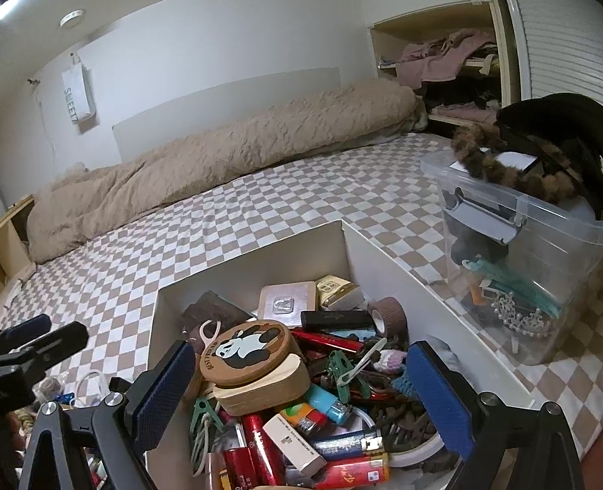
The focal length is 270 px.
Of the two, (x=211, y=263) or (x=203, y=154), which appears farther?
(x=203, y=154)

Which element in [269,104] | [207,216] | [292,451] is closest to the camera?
[292,451]

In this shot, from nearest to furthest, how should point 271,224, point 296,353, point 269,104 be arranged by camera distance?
point 296,353, point 271,224, point 269,104

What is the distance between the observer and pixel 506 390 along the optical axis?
0.122 meters

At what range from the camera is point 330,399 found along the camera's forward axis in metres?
0.188

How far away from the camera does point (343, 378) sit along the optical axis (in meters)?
0.195

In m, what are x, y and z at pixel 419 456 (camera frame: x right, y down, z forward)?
(0.084, 0.145, 0.128)

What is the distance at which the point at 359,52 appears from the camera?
112.6 centimetres

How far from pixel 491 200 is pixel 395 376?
0.174m

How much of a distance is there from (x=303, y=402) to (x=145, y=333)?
1.112 feet

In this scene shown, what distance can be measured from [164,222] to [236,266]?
59.9 cm

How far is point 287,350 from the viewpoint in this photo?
219mm

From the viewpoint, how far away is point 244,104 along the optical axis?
110.5 centimetres

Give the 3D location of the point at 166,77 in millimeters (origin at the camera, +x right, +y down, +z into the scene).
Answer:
(-612, -784, 925)

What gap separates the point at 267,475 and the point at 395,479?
100mm

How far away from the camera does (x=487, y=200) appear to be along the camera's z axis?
0.685ft

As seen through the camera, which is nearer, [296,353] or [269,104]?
[296,353]

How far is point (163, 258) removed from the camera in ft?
1.930

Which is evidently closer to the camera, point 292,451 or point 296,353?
point 292,451

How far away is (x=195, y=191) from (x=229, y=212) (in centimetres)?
28.8

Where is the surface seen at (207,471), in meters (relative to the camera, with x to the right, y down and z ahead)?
(-0.080, 0.187, 0.151)

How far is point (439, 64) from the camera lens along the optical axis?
2.588 ft

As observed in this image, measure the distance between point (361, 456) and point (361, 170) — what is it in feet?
2.506
